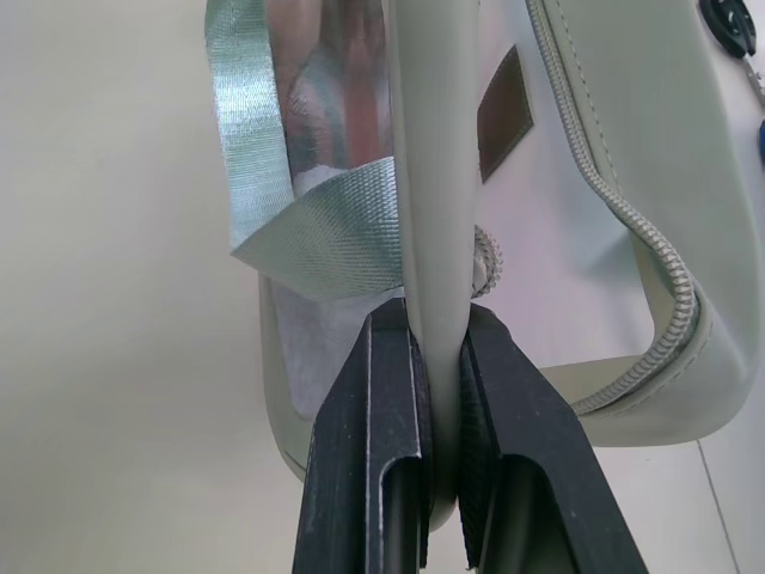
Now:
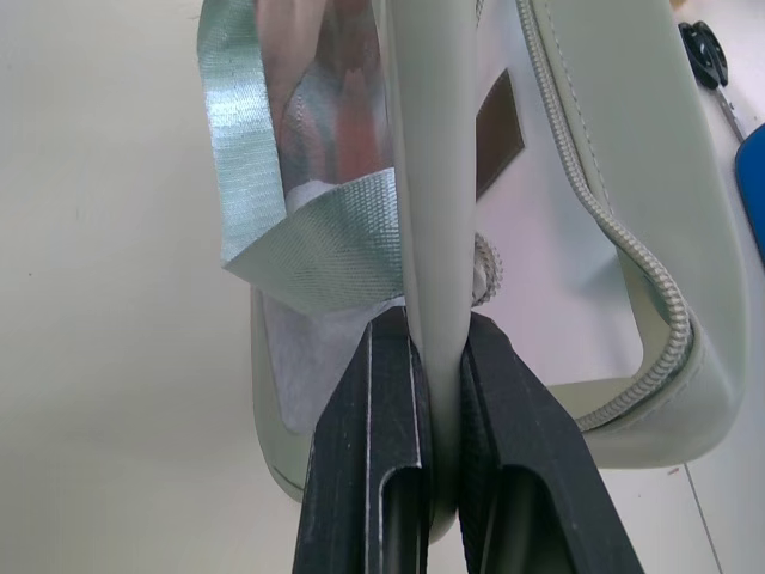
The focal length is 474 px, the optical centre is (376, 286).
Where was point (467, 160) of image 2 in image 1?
[464, 153]
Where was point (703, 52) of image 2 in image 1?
[731, 19]
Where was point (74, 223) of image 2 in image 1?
[83, 208]
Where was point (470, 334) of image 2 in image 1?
[469, 325]
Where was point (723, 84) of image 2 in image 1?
[751, 53]
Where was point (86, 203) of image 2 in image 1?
[94, 188]
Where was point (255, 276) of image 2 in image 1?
[261, 263]
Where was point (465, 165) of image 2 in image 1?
[462, 158]
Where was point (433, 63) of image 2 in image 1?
[428, 52]
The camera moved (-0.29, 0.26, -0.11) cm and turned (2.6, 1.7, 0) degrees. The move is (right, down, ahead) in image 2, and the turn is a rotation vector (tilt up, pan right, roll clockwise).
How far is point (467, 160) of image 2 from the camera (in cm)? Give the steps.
Same point in image 1: (464, 153)
Lens distortion: small
Corrected for the turn = (464, 153) rotated by (-2.6, -1.7, 0) degrees = (449, 177)
Disparity in x = 449 - 467 = -18 px
Pixels from centre = 449 - 376 = 73 px
Depth = (focal length · move right - pixels from centre · move ahead) / disparity = (474 · (-0.29) - 73 · (-0.11)) / (-18) = (-137.46 - (-8.03)) / (-18) = -129.43 / (-18) = 7.2 cm
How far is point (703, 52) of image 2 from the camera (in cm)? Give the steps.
Same point in image 1: (731, 19)
Lens distortion: small
Corrected for the turn = (731, 19) rotated by (-2.6, -1.7, 0) degrees = (702, 52)
Disparity in x = 702 - 703 = -1 px, too small to triangulate
Depth ≈ 39.9 cm
